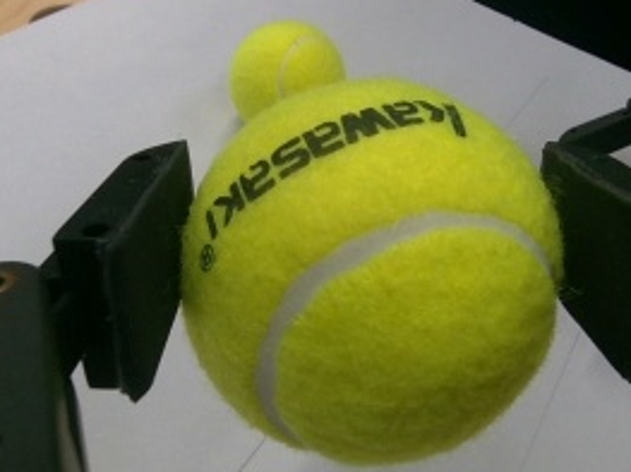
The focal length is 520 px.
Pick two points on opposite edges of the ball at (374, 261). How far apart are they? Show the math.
Physical span ≈ 5.2 cm
Edge pixels: (320, 450), (425, 86)
Span in pixels = sqrt((425 - 320)^2 + (450 - 86)^2) = 379 px
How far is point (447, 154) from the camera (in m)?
0.06
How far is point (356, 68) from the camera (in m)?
0.37
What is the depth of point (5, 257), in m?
0.24
